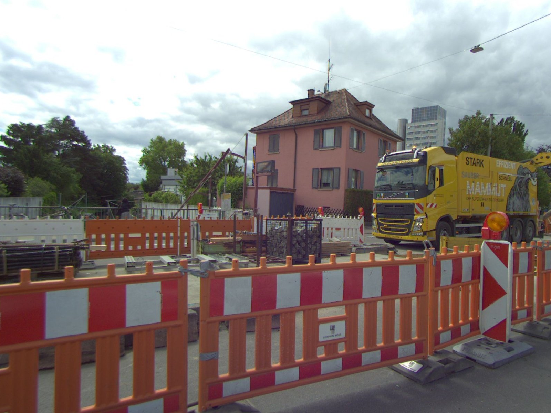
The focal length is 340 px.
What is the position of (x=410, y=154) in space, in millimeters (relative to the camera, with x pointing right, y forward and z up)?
(4805, 12045, 1769)

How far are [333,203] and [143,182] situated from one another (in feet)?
194

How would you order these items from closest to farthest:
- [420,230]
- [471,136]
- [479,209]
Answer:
[420,230], [479,209], [471,136]

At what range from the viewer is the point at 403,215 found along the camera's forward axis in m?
12.3

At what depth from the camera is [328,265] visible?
23.2 ft

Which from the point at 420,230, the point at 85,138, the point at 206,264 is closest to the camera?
the point at 206,264

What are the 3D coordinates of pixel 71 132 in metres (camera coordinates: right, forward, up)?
(-45.34, 75.91, 15.86)

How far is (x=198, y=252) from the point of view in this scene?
287 inches

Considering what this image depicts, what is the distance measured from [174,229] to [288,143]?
19.5 m

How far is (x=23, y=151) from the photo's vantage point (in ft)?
173

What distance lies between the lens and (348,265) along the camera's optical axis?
7157mm

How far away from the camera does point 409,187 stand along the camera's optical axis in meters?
12.0

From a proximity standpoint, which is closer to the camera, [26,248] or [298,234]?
[26,248]

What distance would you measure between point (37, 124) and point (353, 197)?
5984cm

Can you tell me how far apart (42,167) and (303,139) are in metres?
49.9

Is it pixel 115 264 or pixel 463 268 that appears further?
pixel 115 264

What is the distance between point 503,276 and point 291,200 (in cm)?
2172

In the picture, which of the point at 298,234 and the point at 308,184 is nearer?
the point at 298,234

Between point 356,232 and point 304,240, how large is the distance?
5772 millimetres

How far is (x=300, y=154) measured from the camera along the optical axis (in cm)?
2662

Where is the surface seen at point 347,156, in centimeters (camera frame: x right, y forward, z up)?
(528, 2459, 346)

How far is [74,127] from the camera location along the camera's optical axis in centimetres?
8056

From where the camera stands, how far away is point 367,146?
26968mm
